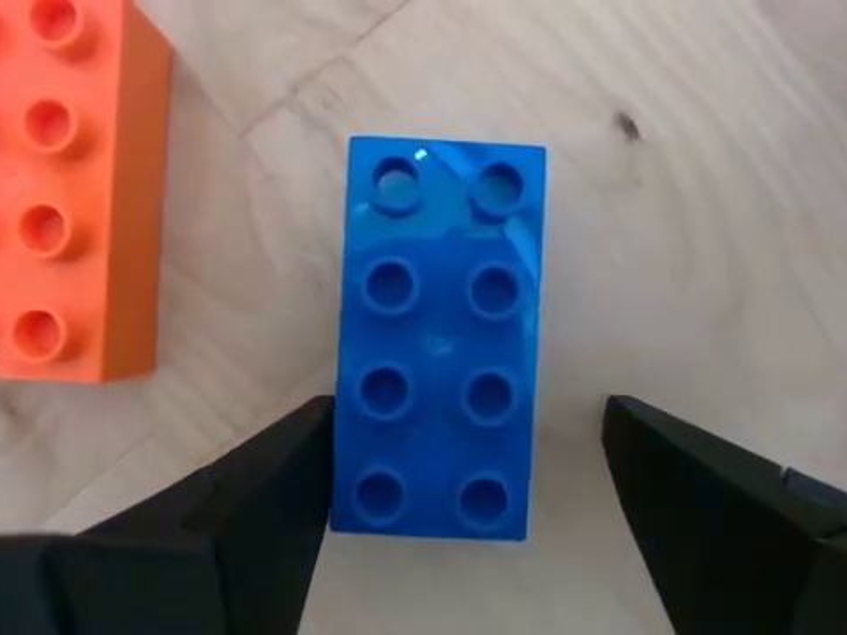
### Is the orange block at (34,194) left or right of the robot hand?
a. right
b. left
b

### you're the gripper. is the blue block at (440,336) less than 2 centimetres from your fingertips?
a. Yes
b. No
b

